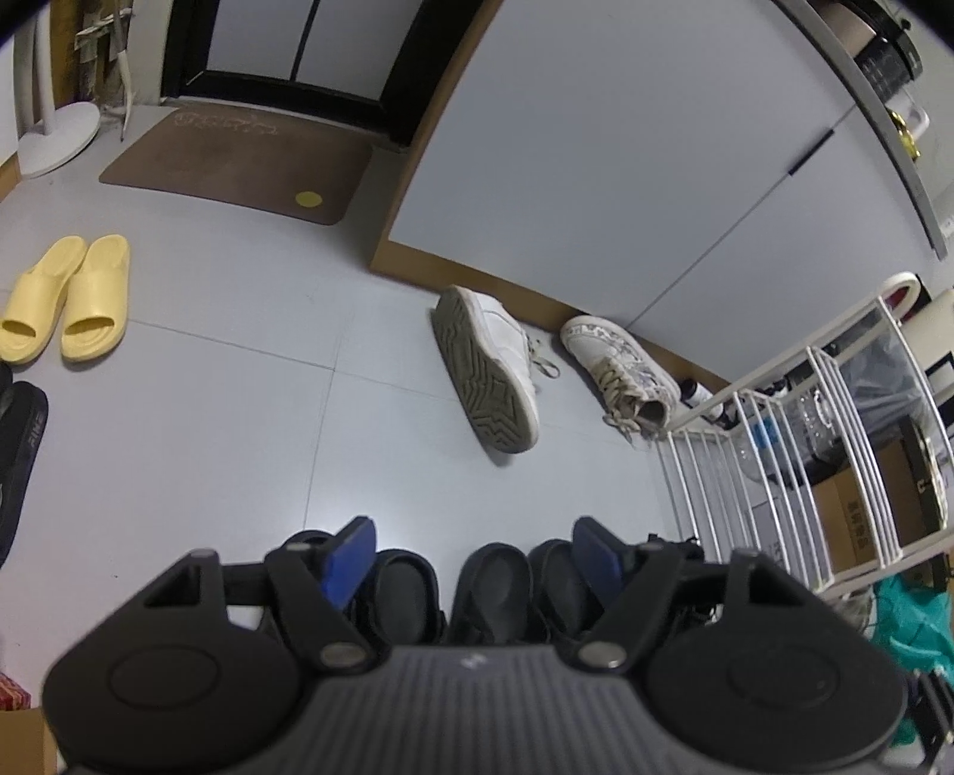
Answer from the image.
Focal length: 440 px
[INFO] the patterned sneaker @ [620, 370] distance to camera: 30 inches
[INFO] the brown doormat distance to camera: 28 inches
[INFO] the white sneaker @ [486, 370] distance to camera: 24 inches
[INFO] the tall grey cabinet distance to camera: 21 inches
